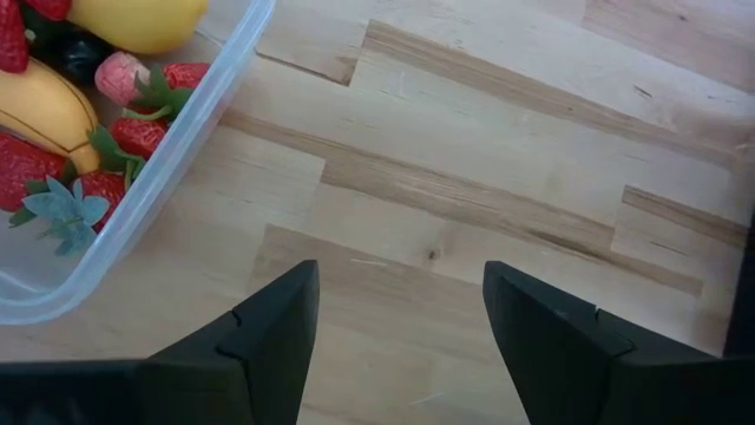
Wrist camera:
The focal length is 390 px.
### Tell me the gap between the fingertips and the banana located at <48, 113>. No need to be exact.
18 cm.

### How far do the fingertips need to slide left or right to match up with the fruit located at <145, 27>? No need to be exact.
Left: 12 cm.

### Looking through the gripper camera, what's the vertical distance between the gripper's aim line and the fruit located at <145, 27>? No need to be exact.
Up: 7 cm.

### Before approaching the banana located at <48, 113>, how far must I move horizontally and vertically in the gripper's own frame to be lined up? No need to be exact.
Left: 16 cm / up: 4 cm.

